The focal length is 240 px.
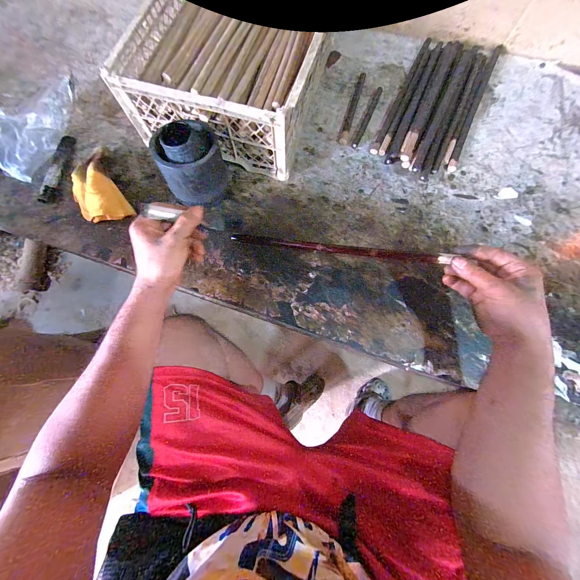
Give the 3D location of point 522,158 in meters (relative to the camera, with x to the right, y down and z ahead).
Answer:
(0.447, -0.252, 0.469)

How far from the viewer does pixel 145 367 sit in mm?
314

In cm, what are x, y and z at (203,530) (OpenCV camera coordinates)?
(-11.7, 32.5, 33.0)

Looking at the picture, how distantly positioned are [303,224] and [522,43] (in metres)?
0.618

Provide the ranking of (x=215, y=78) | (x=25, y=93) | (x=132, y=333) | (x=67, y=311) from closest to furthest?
1. (x=132, y=333)
2. (x=215, y=78)
3. (x=25, y=93)
4. (x=67, y=311)

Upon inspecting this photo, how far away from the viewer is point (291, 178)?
0.485m

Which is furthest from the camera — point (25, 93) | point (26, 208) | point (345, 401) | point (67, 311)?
point (67, 311)

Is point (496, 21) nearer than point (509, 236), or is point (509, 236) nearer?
point (509, 236)

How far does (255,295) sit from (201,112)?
310 millimetres

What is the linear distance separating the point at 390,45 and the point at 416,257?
547mm

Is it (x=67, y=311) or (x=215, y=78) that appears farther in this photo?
(x=67, y=311)

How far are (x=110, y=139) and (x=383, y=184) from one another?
57.5 cm

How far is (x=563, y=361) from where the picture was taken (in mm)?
383

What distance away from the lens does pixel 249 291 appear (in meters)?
0.419

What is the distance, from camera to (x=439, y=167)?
47.0 centimetres

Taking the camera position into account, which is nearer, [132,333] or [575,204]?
[132,333]

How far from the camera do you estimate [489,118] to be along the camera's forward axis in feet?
1.643

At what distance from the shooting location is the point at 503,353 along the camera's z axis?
11.70 inches

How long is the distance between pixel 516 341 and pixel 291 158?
18.39 inches

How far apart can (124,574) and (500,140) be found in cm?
92.3

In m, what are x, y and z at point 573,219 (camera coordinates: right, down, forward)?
(0.509, -0.127, 0.438)

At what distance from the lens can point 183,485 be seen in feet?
1.172

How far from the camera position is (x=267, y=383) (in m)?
0.702
